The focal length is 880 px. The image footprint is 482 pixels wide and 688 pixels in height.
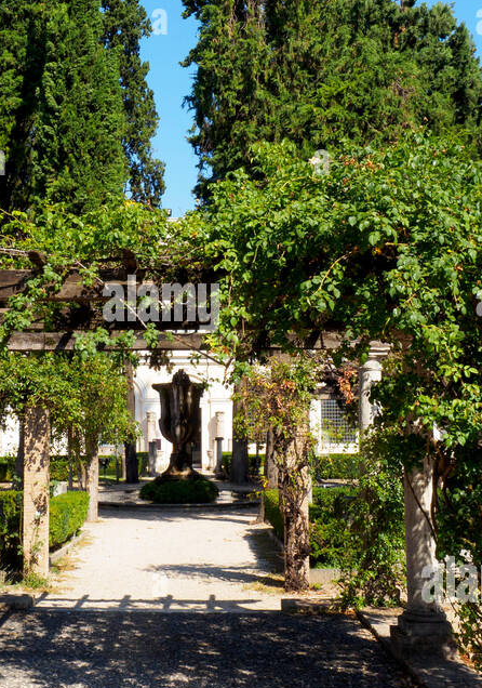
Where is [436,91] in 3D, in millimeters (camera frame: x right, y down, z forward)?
(4636, -6057, 21653)

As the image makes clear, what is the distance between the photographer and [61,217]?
6.19m

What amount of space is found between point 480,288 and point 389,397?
0.87 meters

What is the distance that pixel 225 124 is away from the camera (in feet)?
58.1

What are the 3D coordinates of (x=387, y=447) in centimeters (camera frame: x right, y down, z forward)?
(94, 67, 582)

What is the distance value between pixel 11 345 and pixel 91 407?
6113 millimetres

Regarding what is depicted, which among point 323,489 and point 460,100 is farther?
point 460,100

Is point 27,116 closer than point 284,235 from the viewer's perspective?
No

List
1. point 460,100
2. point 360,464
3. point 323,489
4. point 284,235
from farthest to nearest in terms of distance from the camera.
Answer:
point 460,100, point 323,489, point 360,464, point 284,235

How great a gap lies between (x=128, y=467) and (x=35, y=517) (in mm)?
19295

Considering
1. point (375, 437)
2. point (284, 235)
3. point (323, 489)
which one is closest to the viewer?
point (284, 235)

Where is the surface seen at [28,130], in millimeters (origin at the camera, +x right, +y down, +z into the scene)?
(-3829, -3844, 15553)

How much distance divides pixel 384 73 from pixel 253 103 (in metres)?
3.41

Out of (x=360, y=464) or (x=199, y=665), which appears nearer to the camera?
(x=199, y=665)

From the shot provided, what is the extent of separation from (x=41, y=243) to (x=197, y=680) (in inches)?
148

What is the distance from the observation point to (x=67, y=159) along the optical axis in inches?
626

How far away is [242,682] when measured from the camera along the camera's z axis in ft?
23.4

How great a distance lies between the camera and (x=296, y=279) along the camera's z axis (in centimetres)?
553

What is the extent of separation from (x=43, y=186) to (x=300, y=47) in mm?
5970

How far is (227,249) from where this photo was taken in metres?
5.56

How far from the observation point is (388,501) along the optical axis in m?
9.29

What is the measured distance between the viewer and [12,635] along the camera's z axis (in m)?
8.53

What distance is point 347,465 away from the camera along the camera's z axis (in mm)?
10278
